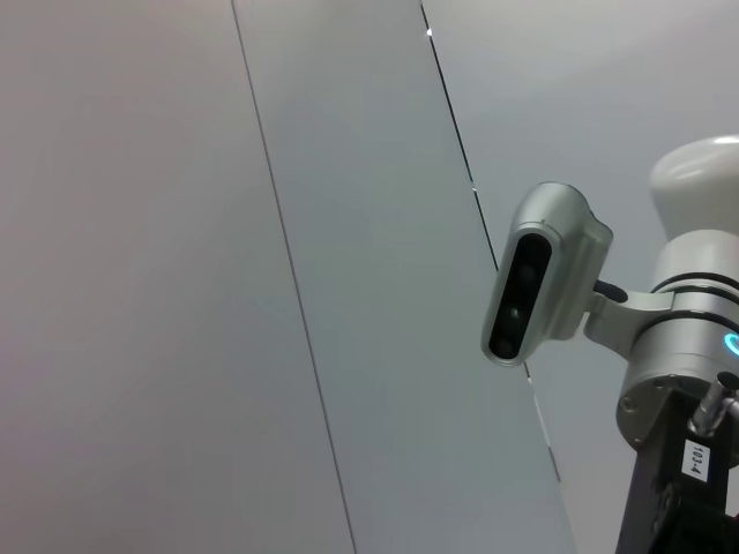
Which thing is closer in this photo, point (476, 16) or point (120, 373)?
point (120, 373)

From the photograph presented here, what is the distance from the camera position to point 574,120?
2.925 ft

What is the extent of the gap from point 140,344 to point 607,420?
2.006 feet

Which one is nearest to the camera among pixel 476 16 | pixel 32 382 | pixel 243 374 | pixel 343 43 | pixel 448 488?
pixel 32 382

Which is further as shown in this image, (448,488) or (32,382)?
(448,488)

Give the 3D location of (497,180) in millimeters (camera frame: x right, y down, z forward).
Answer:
(184, -136, 957)

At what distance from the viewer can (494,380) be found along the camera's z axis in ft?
2.852

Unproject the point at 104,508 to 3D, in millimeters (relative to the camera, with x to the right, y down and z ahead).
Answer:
(-156, 139, 431)

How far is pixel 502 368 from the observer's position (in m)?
0.895

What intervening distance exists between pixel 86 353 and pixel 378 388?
30.5cm

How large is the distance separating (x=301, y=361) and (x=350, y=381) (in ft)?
0.212

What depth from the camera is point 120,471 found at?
1.468ft

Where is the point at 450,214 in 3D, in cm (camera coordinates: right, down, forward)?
(11.6, -8.6, 91.4)

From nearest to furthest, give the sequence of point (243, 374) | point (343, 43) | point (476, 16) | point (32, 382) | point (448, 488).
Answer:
1. point (32, 382)
2. point (243, 374)
3. point (448, 488)
4. point (343, 43)
5. point (476, 16)

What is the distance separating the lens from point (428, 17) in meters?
1.001

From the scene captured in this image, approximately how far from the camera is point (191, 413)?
1.652ft

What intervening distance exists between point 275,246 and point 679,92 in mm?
517

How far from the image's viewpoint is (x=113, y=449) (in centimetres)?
44.9

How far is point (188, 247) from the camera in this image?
0.552 metres

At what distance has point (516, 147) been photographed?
93.9cm

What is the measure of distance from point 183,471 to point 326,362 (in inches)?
7.33

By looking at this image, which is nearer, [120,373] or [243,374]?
[120,373]

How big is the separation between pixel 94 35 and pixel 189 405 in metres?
0.292
